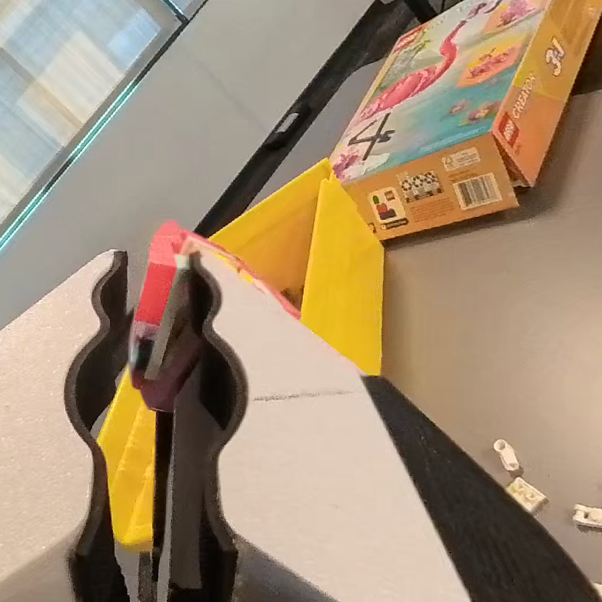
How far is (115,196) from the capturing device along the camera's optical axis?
117.76 inches

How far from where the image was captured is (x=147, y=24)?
3.08m

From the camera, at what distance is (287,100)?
3.49 metres

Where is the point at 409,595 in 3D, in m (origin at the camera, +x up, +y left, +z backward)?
(-0.031, -0.010, -0.069)

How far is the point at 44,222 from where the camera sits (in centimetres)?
280.5

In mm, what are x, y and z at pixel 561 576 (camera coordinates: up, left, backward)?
(-30, -26, -75)

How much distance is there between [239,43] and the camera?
331.6cm

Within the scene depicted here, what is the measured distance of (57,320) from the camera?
0.332ft

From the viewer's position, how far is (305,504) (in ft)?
0.25

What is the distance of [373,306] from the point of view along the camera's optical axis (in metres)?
0.52

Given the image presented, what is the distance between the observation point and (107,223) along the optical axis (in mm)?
2974
